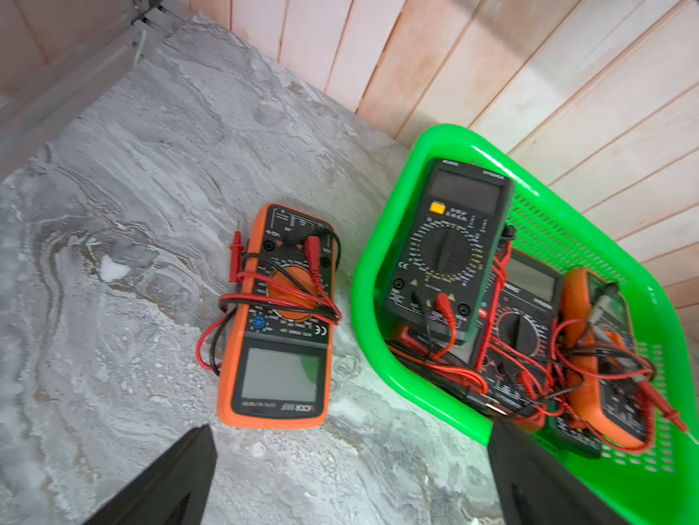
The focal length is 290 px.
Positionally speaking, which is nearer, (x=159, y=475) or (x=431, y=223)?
(x=159, y=475)

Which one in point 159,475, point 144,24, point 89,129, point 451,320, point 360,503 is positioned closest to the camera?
point 159,475

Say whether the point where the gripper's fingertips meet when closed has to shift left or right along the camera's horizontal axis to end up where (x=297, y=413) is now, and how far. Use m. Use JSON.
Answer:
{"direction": "left", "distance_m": 0.038}

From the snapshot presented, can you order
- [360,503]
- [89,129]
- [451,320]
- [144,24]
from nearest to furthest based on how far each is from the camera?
[451,320] < [360,503] < [89,129] < [144,24]

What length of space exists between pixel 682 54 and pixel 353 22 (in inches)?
12.51

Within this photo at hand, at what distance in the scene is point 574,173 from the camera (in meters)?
0.39

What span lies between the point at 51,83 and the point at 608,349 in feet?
1.86

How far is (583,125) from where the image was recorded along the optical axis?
1.115 ft

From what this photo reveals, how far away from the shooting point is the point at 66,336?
0.21 meters

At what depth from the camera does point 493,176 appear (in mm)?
286

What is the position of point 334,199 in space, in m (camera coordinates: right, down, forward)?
(-0.017, -0.067, 0.340)

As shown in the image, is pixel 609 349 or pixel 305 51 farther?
pixel 305 51

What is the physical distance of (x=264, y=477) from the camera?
22.6 centimetres

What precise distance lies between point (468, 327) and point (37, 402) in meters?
0.31

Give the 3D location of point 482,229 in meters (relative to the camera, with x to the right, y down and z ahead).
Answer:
(0.119, -0.027, 0.261)

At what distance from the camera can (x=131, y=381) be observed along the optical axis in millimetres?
218

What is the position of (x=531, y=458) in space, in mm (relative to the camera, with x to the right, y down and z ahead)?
(48, 48, 76)

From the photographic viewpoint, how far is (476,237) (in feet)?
0.85

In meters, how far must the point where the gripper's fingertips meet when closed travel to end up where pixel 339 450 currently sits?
0.19

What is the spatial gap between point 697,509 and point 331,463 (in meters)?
0.32

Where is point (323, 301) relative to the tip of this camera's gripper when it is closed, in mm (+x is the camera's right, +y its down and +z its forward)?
(-22, -22, 145)

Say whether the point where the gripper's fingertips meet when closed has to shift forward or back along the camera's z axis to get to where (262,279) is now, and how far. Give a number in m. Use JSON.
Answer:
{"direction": "forward", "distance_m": 0.127}

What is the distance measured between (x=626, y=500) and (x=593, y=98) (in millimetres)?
378

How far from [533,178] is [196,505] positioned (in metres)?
0.38

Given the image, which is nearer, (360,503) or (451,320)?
(451,320)

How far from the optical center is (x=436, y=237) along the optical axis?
260 mm

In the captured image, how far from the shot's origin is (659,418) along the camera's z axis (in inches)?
11.59
